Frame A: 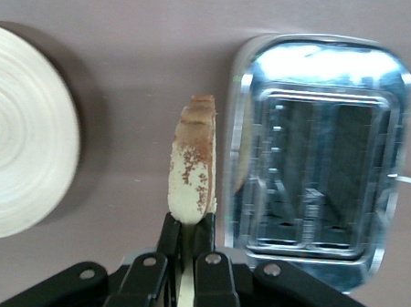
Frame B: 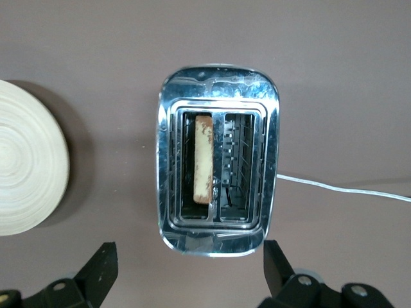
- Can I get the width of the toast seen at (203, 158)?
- Somewhere near 0.8 inches.
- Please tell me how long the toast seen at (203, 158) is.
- I'd guess 4.0 inches.
